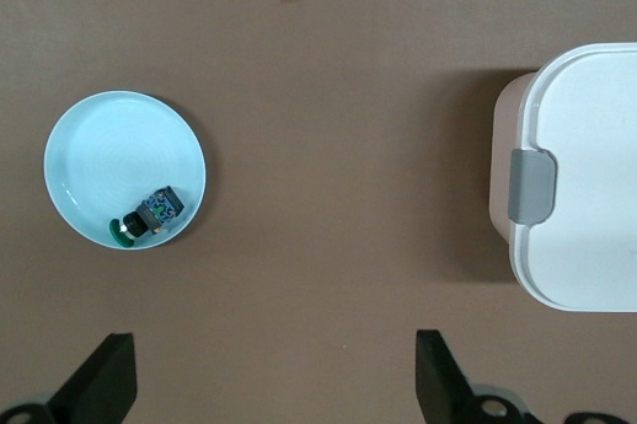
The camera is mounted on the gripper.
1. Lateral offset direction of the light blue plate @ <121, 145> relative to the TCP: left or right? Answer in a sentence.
Relative to the gripper, the light blue plate @ <121, 145> is on the left.
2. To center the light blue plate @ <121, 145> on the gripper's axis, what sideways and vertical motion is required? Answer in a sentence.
The in-plane displacement from the gripper axis to the light blue plate @ <121, 145> amounts to 20.9 centimetres to the left and 4.5 centimetres up.
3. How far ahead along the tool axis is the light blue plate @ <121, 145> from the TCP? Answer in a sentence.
Only counting the approach direction, the light blue plate @ <121, 145> is forward of the fingertip plane by 39.5 centimetres.
